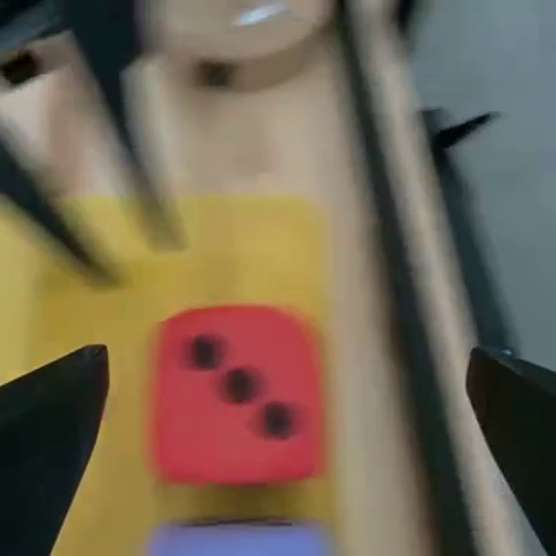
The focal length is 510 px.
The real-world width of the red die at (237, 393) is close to 71 millimeters.
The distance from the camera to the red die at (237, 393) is 216 millimeters.
